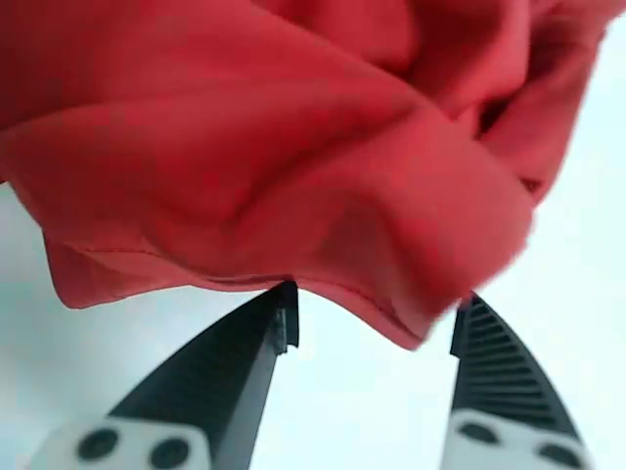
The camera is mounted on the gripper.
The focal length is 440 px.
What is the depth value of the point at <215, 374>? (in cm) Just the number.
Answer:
9.4
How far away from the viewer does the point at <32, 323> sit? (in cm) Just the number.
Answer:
19.1
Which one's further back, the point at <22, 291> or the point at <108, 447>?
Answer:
point at <22, 291>
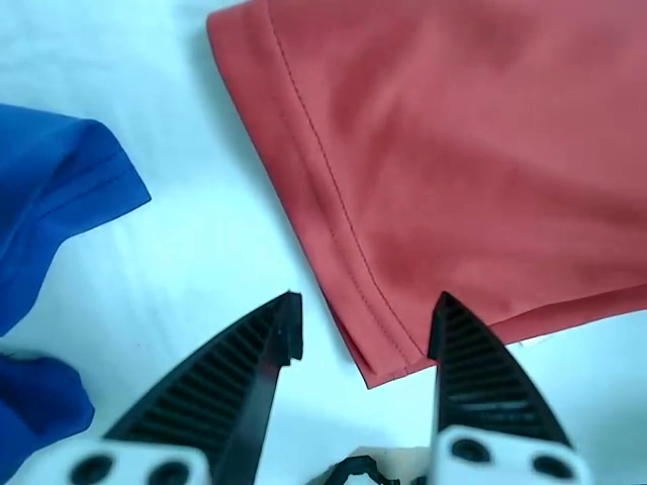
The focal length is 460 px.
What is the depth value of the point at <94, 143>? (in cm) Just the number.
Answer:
14.0
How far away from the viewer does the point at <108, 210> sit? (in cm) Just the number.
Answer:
15.4
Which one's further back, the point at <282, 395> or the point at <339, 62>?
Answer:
point at <282, 395>
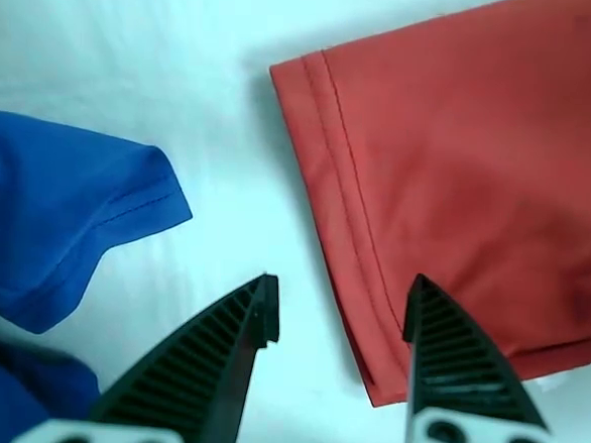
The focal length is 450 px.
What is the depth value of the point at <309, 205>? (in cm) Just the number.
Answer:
17.8
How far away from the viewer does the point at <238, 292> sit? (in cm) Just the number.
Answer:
12.1
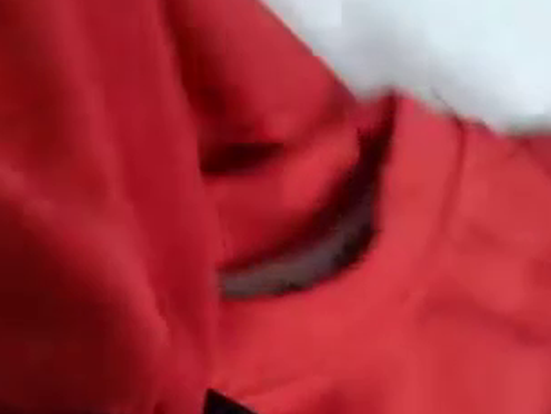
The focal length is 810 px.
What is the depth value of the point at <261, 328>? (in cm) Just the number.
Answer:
15.8
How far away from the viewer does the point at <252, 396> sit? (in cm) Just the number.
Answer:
16.4
